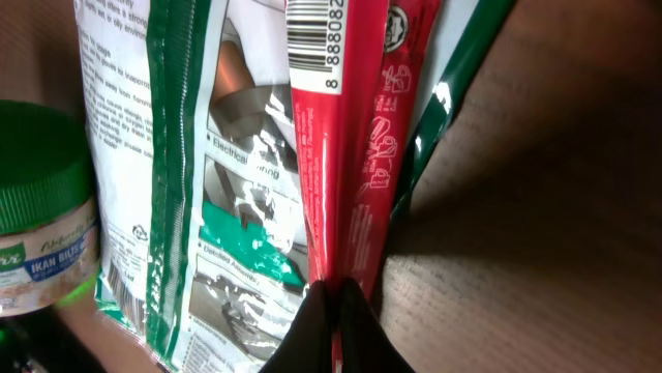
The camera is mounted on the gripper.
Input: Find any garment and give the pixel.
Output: The camera can't see the garment from here.
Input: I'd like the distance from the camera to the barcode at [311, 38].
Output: 6.6 centimetres
